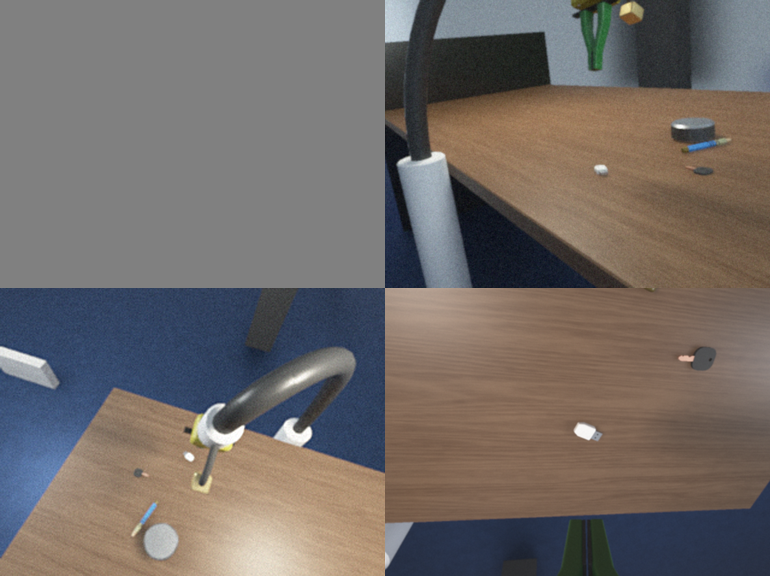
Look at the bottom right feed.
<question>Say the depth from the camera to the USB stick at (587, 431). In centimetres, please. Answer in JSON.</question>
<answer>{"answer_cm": 27.4}</answer>
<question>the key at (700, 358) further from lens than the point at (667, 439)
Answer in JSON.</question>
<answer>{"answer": false}</answer>
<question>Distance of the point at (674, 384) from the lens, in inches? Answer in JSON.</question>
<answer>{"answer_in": 10.5}</answer>
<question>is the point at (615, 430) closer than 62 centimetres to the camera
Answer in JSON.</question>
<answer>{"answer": true}</answer>
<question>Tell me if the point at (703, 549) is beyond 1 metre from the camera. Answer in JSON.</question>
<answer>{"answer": true}</answer>
